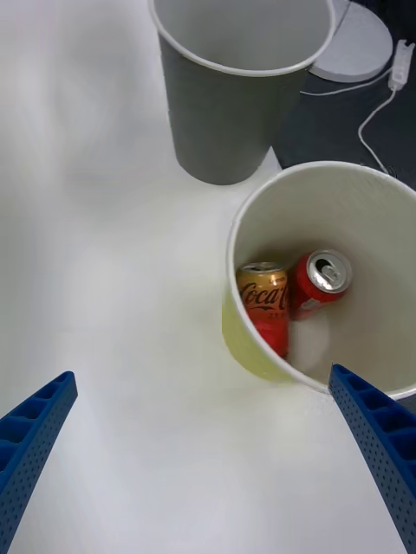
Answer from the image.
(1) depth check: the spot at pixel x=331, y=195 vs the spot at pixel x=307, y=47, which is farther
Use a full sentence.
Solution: Checking the spot at pixel x=331, y=195 against the spot at pixel x=307, y=47, the farther from the camera turns out to be the spot at pixel x=307, y=47.
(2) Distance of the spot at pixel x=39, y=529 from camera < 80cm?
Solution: yes
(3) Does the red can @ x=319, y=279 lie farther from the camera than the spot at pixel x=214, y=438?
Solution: no
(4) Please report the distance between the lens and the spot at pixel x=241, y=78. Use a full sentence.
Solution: The spot at pixel x=241, y=78 lies at roughly 34.7cm from the camera.
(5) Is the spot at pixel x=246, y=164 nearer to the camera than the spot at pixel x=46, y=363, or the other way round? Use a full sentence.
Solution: Between the spot at pixel x=46, y=363 and the spot at pixel x=246, y=164, the one that comes first in depth is the spot at pixel x=46, y=363.
